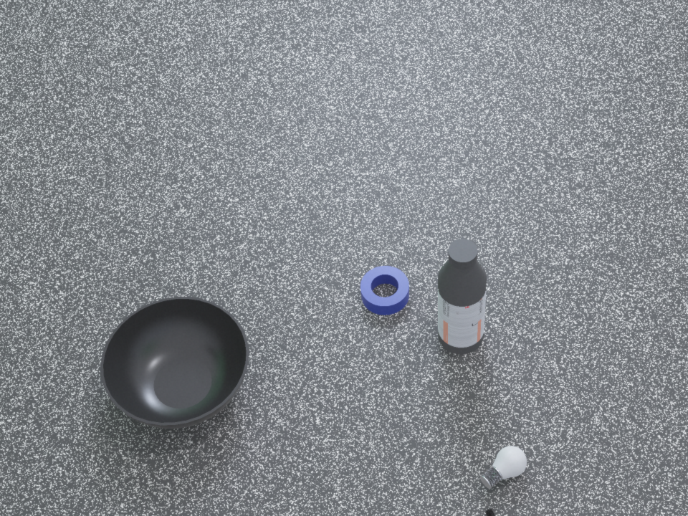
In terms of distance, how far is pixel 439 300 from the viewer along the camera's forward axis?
135.9cm

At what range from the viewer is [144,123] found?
165.0cm

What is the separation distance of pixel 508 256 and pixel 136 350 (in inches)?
17.56

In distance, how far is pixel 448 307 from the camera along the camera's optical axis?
135.0 cm

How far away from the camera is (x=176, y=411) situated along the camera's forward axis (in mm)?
1394

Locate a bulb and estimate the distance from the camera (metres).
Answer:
[505,466], 1.306 metres

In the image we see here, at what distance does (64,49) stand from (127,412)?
62.4cm

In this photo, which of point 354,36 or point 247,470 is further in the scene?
point 354,36

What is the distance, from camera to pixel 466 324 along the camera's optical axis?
4.484 feet

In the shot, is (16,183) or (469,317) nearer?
(469,317)

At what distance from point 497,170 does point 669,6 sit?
14.66 inches

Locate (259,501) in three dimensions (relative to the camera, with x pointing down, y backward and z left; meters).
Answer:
(0.256, -1.330, 0.089)

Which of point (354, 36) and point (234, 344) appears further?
point (354, 36)

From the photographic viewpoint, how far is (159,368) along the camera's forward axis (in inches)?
56.18

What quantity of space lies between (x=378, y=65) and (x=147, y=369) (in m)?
0.53

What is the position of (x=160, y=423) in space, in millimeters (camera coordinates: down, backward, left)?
(173, -1327, 193)

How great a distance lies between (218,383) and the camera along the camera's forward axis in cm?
141.0

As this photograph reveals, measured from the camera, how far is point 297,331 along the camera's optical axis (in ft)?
4.75
